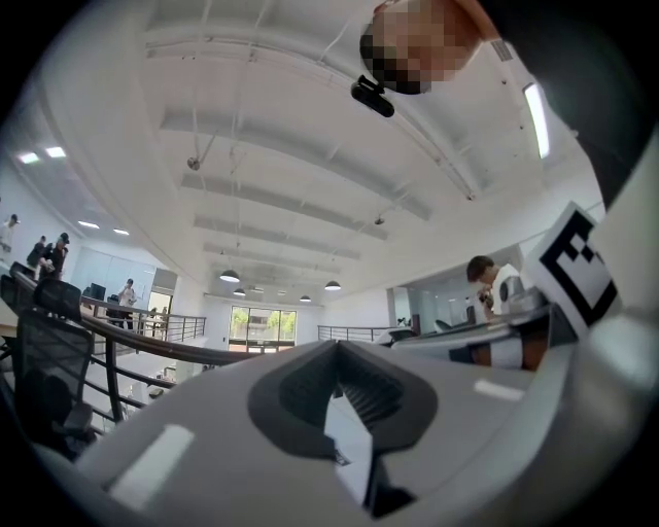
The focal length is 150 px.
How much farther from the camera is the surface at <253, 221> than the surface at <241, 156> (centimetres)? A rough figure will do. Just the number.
179

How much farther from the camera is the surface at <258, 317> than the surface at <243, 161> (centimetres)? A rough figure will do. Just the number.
388

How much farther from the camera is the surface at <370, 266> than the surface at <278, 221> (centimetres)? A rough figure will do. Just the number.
139

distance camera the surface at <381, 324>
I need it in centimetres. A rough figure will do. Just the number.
456

